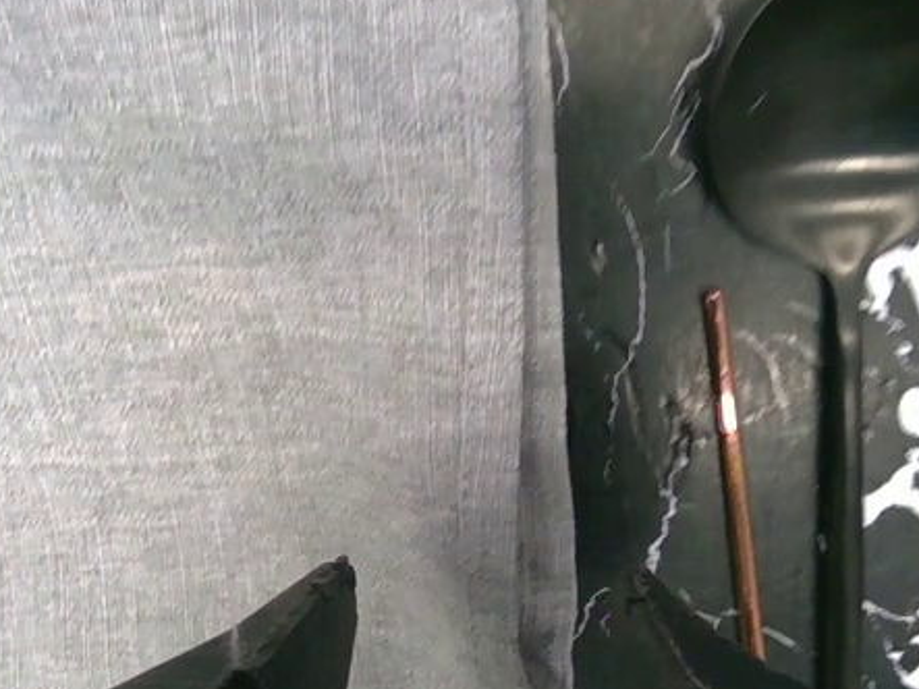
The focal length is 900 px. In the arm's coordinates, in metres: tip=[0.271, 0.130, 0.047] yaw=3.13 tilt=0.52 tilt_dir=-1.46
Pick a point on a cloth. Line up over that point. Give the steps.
Cloth: at (102, 306)
Going straight down, the gripper lands at: (491, 515)
Gap right in the picture: about -0.072 m
Gap up in the picture: about 0.041 m
Picture right, in the arm's axes = (cos(yaw), sin(yaw)) = (cos(3.13), sin(3.13)) = (-1.000, 0.012)
Picture up, in the arm's axes = (-sin(yaw), cos(yaw)) = (-0.012, -1.000)
Move = gap right * picture right + gap up * picture up = -0.072 * (-1.000, 0.012) + 0.041 * (-0.012, -1.000) = (0.072, -0.042) m
Goal = tip + move = (0.271, 0.130) + (0.072, -0.042) = (0.343, 0.088) m
Distance to move = sqrt(0.072^2 + (-0.042)^2) = 0.083 m
Lined up before moving (within 0.02 m)? 0.083 >= 0.02, so no
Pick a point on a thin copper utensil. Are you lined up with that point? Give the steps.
Thin copper utensil: at (743, 555)
Going straight down, the gripper lands at: (491, 515)
Gap right in the picture: about 0.051 m
Gap up in the picture: about -0.009 m
Picture right, in the arm's axes = (cos(yaw), sin(yaw)) = (cos(3.13), sin(3.13)) = (-1.000, 0.012)
Picture up, in the arm's axes = (-sin(yaw), cos(yaw)) = (-0.012, -1.000)
Move = gap right * picture right + gap up * picture up = 0.051 * (-1.000, 0.012) + (-0.009) * (-0.012, -1.000) = (-0.051, 0.010) m
Goal = tip + move = (0.271, 0.130) + (-0.051, 0.010) = (0.220, 0.140) m
Distance to move = sqrt((-0.051)^2 + 0.010^2) = 0.052 m
Lined up (within 0.02 m)? 0.052 >= 0.02, so no
